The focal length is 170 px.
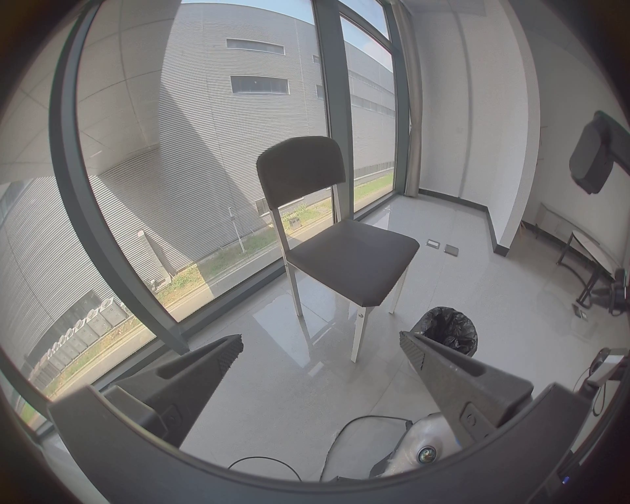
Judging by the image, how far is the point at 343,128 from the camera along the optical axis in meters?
1.008

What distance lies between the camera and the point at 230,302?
0.874m

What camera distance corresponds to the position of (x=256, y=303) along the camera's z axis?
913 mm

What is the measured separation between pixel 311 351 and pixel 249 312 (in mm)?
400

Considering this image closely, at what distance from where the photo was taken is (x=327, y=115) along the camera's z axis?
101.9cm

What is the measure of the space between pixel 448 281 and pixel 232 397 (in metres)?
1.274

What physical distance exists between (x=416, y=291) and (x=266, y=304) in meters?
0.843

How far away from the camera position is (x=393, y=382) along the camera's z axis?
0.522 m

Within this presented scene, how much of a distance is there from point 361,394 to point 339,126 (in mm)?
1494

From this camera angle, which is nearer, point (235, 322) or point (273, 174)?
point (273, 174)

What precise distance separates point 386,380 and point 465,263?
1.009m

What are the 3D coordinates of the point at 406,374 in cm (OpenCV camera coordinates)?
(36.2, 48.1, 53.7)

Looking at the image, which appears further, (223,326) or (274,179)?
(223,326)

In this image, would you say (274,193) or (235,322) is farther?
(235,322)

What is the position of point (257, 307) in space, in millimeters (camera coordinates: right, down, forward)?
(-311, 299, 886)

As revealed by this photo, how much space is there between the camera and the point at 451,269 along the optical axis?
956mm

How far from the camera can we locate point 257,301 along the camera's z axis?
924mm

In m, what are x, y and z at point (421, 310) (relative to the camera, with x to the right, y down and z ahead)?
(0.548, 0.295, 0.763)

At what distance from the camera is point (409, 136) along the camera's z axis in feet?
5.970

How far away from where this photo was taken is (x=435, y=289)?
0.855 m

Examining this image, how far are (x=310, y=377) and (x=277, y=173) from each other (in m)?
0.727
